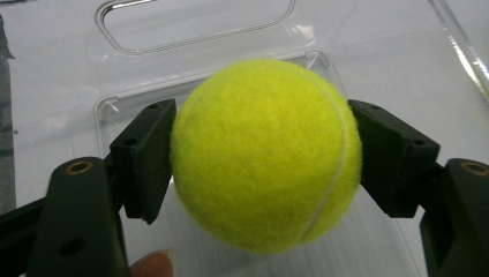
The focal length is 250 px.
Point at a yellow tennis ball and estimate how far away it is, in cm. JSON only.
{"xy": [265, 156], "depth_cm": 7.8}
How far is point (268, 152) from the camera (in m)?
0.078
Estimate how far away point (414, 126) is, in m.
0.154
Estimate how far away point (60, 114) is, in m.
0.152
